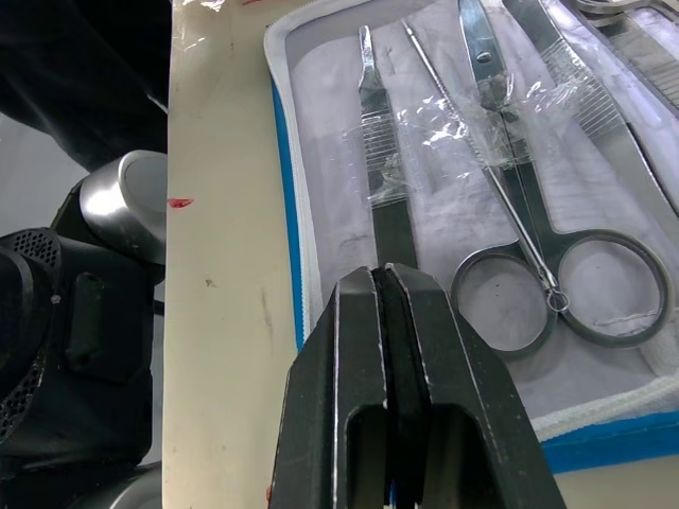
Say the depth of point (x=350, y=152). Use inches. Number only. 5.1
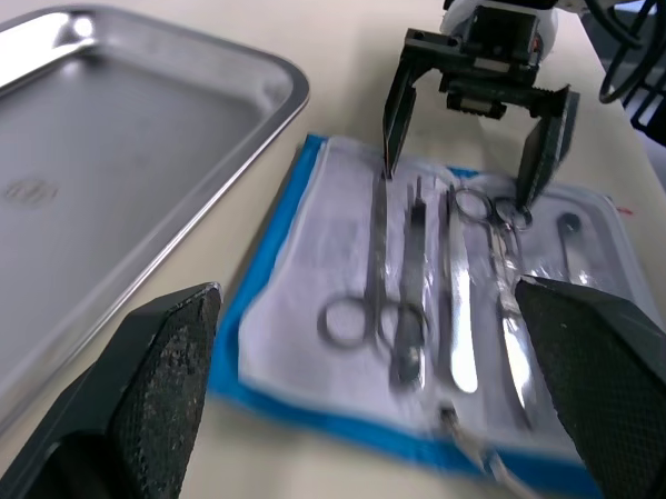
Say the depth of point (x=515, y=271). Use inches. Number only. 8.2
